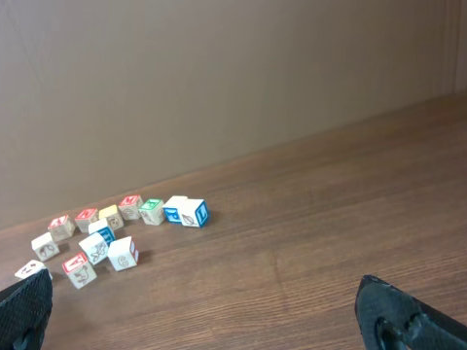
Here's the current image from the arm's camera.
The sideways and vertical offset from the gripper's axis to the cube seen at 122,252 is 108 mm to the left and 191 mm down.
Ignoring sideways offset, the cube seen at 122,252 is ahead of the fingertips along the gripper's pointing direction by 257 mm.
